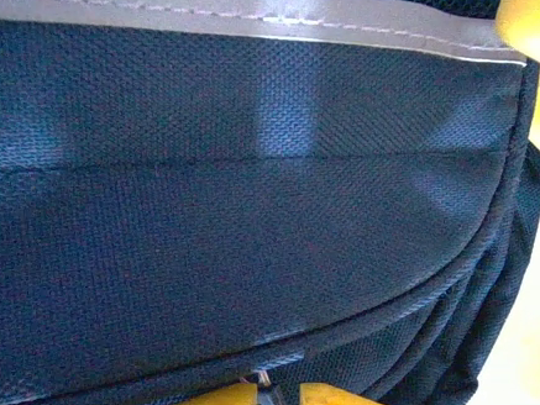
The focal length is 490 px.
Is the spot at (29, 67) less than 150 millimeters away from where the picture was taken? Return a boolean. true
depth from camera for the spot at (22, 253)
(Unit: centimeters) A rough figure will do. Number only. 8
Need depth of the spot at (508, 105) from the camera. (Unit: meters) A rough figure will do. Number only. 0.11
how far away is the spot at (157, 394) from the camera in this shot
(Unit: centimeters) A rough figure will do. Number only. 8
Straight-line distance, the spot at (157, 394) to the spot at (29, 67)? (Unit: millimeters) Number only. 55
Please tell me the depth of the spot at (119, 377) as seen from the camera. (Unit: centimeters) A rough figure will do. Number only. 8
